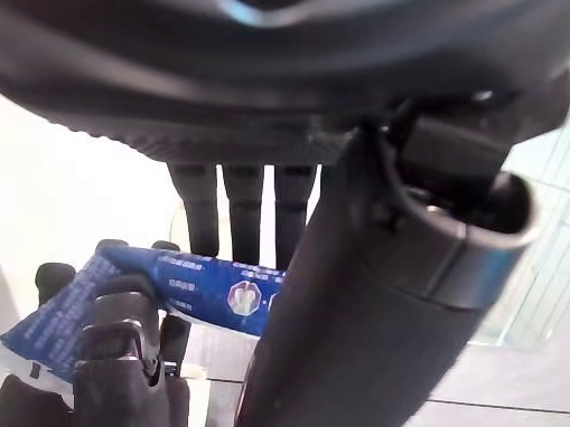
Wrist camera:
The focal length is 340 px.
Looking at the point at (360, 310) and the point at (251, 235), the one further back is the point at (251, 235).
Of the point at (376, 397) and the point at (280, 235), nearest the camera position is the point at (376, 397).
The camera's distance to the point at (288, 236) is greater than its distance to the point at (332, 416) by 8 centimeters.
Measured from the camera, the point at (477, 243) is 5 centimeters away.
Going straight from the point at (332, 416) to the point at (251, 235) covers 9 centimeters.
The point at (360, 310) and the point at (376, 397) sit about 2 centimeters from each other.
